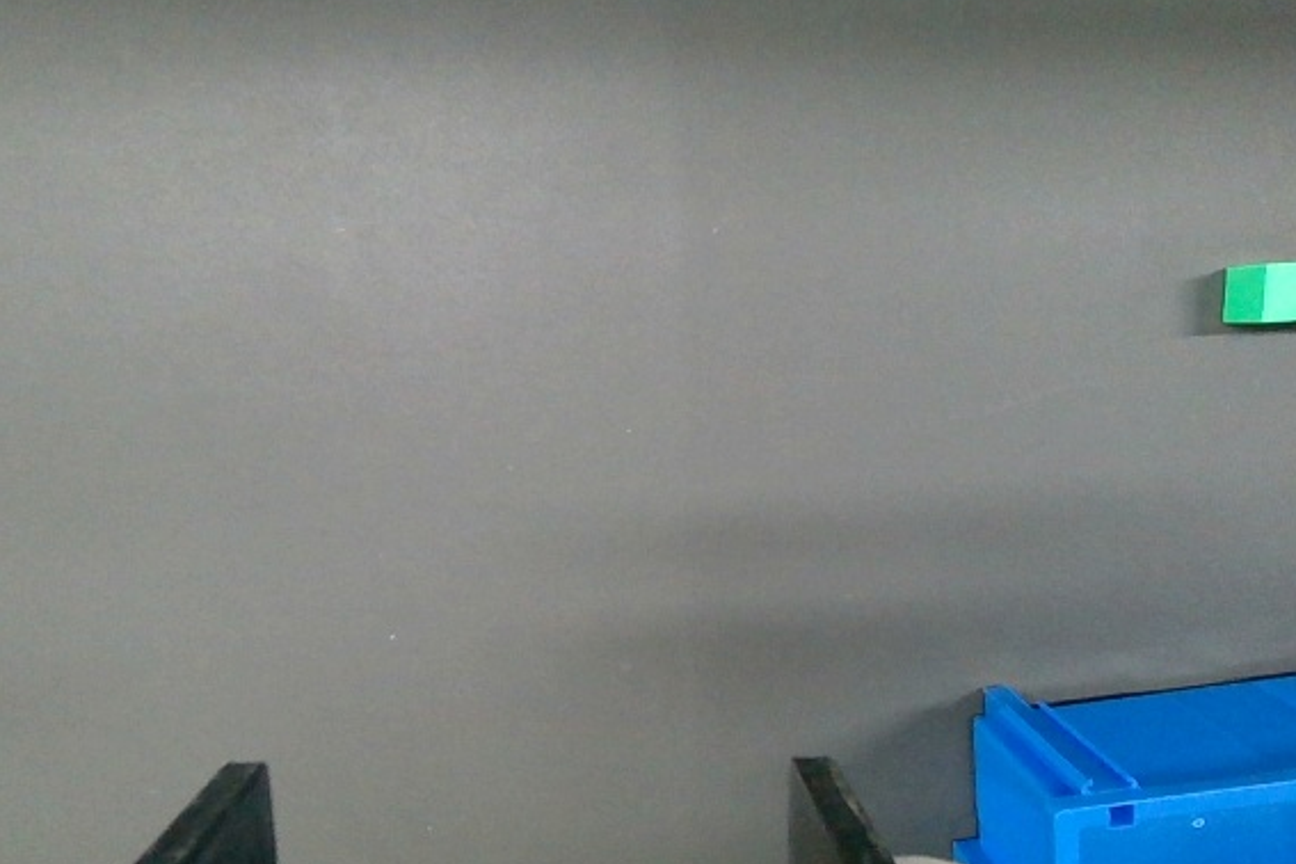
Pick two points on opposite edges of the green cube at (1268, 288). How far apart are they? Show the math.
Actual span ≈ 3.6 cm
Opposite edges: (1268, 264), (1268, 323)
Apparent span = 323 - 264 = 59 px
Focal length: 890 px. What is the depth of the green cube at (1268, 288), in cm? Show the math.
Distance from the camera = focal length * actual span / apparent span = 890 * 3.6 / 59 = 54.3 cm
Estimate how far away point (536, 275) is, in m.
0.560
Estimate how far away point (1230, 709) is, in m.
0.569
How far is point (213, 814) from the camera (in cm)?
13.2
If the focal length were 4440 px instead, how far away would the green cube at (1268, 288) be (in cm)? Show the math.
Distance from the camera = focal length * actual span / apparent span = 4440 * 3.6 / 59 = 270.9 cm
